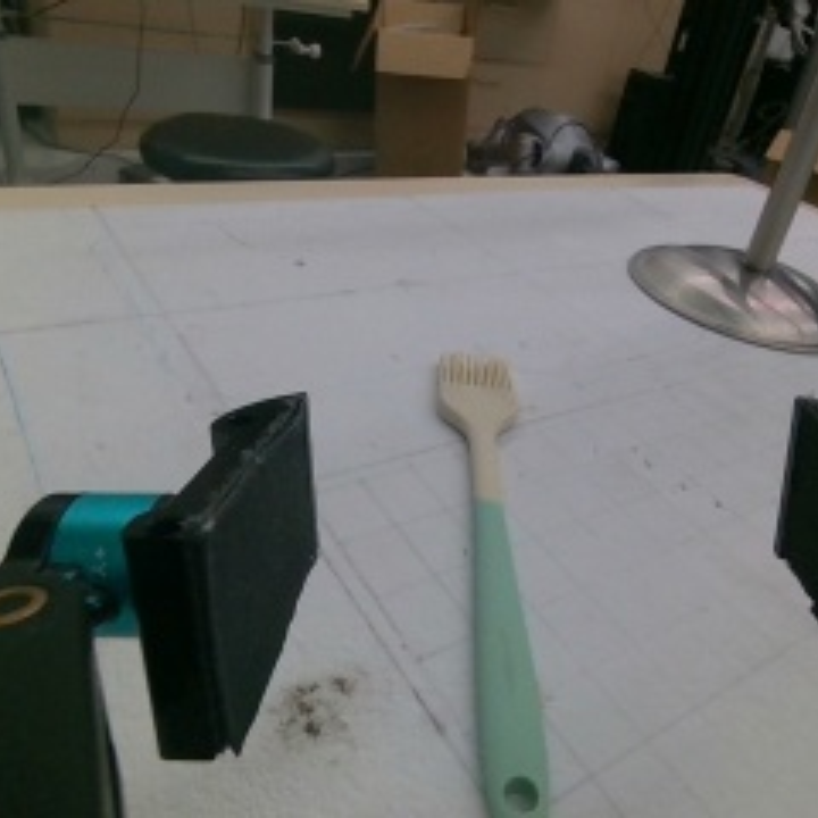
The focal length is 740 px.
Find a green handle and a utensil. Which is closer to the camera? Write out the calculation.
Green handle: pixel (509, 697), depth: about 18.8 cm
Utensil: pixel (475, 383), depth: about 30.9 cm
Comparison: 18.8 < 30.9
Closer to the camera: green handle
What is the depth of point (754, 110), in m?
3.47
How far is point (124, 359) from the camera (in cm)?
28.7
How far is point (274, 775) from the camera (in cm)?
16.3
